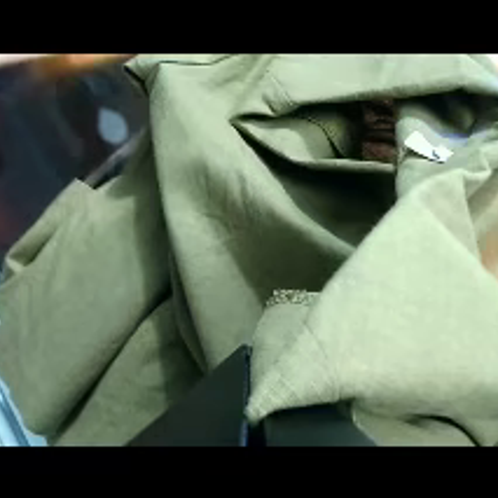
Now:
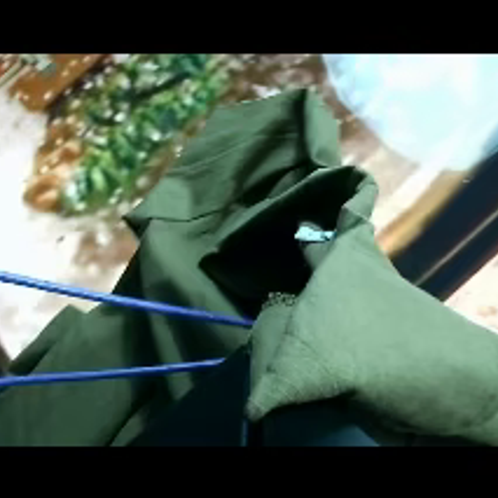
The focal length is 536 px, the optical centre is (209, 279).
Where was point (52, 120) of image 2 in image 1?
out of view
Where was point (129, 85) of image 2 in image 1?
out of view
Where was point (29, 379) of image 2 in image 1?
[28, 270]
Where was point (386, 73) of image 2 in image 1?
out of view
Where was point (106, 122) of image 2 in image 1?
out of view
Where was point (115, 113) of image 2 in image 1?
out of view
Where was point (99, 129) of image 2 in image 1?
out of view
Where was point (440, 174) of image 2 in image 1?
out of view
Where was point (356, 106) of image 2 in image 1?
out of view
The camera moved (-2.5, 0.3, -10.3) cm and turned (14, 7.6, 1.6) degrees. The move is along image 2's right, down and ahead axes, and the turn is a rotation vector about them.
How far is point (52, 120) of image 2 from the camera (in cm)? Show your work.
Match in image 1: out of view, so can't triangulate
Depth by eye ≈ 60.0 cm
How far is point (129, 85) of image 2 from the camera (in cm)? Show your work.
Match in image 1: out of view, so can't triangulate
Depth by eye ≈ 58.6 cm
